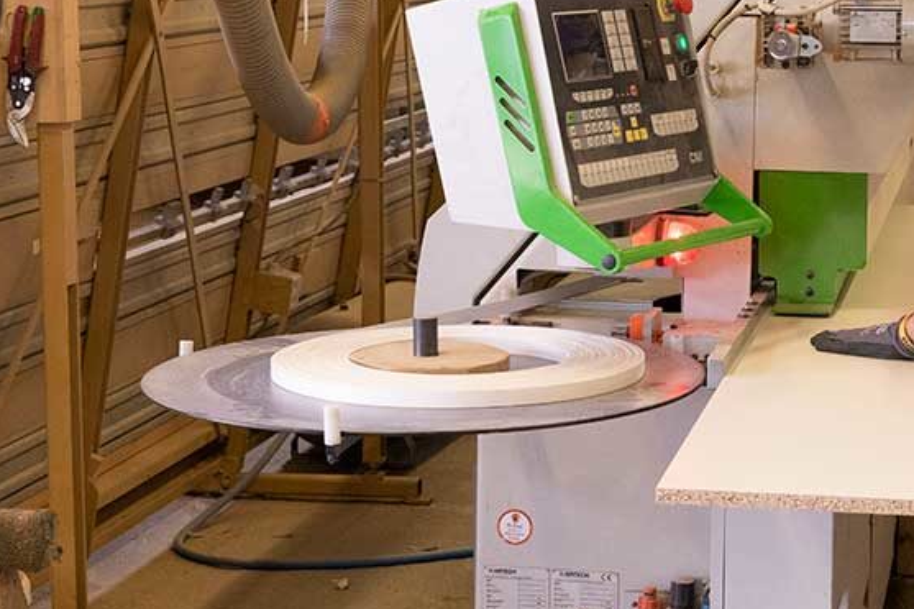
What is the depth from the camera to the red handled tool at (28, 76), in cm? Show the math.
Opposite edges: (28, 5), (20, 145)
True size parallel to the image plane ≈ 20.3 cm
Apparent size = √((28 - 20)² + (145 - 5)²) = 140 px
Focal length ≈ 1860 px
Distance = focal length × true size / apparent size = 1860 × 20.3 / 140 = 269.7 cm
